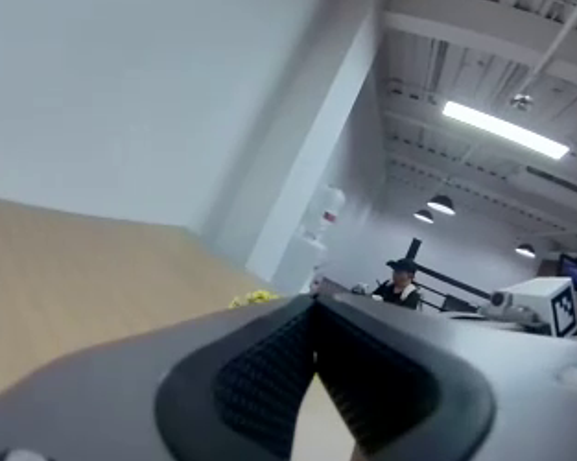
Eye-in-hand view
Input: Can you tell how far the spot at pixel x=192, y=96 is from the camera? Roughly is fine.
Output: ~97 centimeters.
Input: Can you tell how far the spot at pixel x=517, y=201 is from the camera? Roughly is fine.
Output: ~373 centimeters.
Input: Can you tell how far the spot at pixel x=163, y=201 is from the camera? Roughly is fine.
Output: ~113 centimeters.
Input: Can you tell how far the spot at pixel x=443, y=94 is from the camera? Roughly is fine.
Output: ~279 centimeters.
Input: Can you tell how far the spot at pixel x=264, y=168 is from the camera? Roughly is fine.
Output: ~158 centimeters.
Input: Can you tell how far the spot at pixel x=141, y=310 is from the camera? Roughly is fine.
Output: ~59 centimeters.
